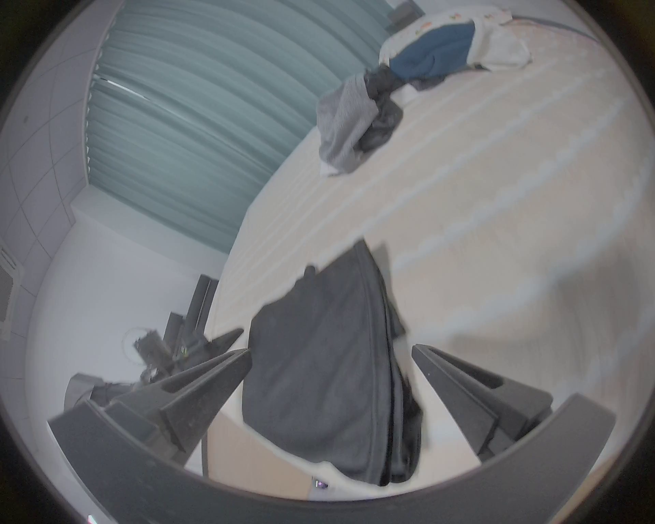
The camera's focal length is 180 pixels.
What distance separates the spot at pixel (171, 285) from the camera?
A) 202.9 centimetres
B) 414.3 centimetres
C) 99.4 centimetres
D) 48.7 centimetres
A)
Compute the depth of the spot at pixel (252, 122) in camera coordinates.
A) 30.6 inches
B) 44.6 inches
B)
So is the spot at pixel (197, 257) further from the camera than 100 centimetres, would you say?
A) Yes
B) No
A)
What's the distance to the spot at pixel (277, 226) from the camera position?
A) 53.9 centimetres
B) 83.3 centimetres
A)
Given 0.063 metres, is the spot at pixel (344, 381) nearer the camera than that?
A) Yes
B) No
B)
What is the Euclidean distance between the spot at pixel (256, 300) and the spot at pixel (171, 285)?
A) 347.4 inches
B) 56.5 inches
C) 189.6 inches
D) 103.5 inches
D)
